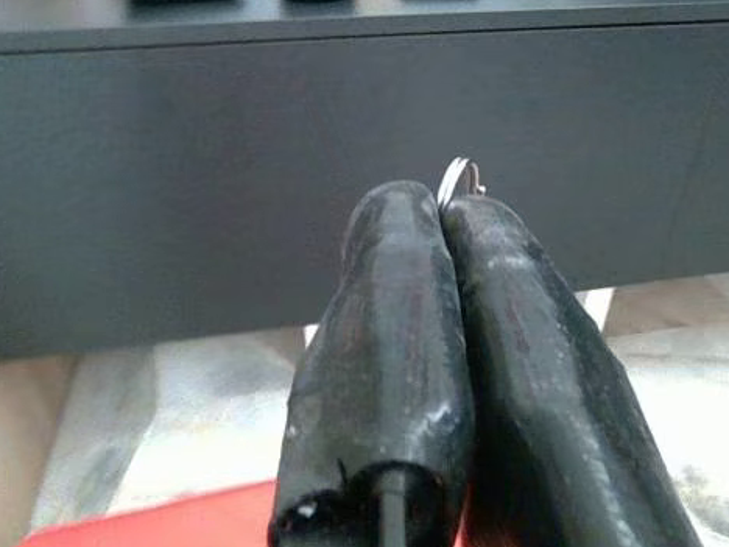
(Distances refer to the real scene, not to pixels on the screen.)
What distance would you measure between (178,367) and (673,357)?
2.698 ft

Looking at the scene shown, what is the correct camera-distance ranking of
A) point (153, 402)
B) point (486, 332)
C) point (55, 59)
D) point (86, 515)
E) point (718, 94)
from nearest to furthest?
point (486, 332), point (55, 59), point (718, 94), point (86, 515), point (153, 402)

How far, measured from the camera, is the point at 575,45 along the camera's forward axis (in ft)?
1.810

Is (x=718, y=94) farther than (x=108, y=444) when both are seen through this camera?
No

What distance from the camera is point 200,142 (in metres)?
0.555

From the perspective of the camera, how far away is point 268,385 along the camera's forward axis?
100.7cm

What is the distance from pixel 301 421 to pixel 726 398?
1089mm

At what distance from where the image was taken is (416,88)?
552mm

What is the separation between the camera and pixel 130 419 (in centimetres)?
94.8

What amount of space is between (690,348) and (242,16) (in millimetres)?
925

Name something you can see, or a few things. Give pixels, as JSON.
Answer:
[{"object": "thin silver key ring", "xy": [457, 176]}]

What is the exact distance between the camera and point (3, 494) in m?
0.728

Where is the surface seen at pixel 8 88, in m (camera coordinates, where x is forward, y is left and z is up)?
(0.512, 0.285, 0.149)

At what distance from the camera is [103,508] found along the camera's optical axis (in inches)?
32.84

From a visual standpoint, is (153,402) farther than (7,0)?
Yes

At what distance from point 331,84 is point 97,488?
631 mm

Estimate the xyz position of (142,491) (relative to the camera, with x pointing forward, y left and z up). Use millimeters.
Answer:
(854, 290, -284)

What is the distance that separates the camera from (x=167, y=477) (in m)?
0.870
